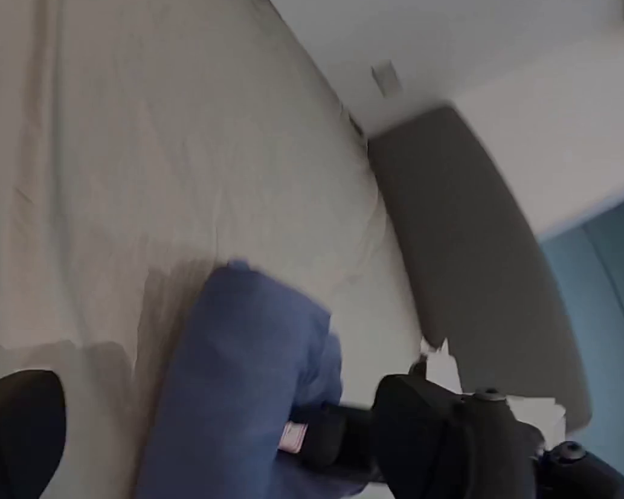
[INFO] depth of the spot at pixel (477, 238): 119.4 cm
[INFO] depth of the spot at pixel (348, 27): 123.9 cm
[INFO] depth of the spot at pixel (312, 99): 88.2 cm
